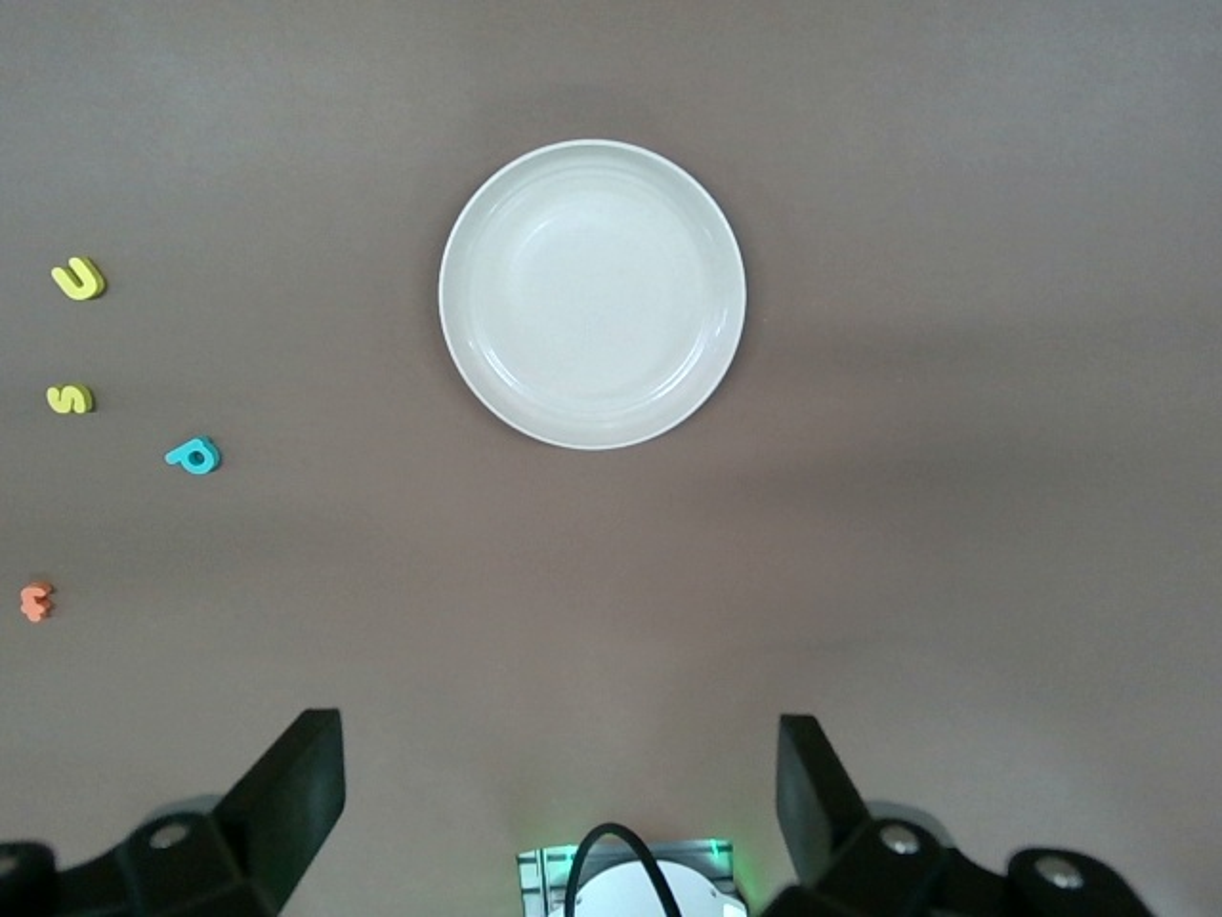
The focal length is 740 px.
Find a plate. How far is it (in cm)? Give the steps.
Location: (592, 291)
Opposite edges: (591, 140), (591, 447)
Apparent size = 447 - 140 = 307 px
True size ≈ 19.9 cm
Depth = focal length × true size / apparent size = 740 × 19.9 / 307 = 48.0 cm
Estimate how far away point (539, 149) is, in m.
0.448
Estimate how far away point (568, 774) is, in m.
0.640
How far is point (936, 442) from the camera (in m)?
0.546
